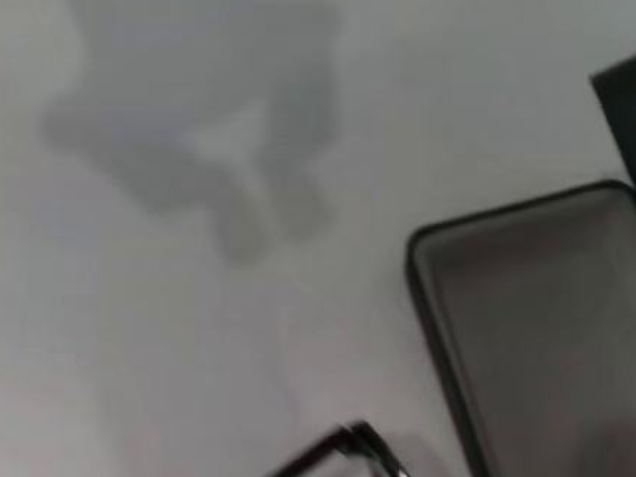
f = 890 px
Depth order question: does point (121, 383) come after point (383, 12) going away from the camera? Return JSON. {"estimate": false}
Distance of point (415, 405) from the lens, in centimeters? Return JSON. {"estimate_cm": 22.7}
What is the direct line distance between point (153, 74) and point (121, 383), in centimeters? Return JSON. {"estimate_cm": 9.3}
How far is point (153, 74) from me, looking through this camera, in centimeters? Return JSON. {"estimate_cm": 26.5}
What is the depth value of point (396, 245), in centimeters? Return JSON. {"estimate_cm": 24.4}
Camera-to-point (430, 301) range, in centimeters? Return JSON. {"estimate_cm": 23.4}
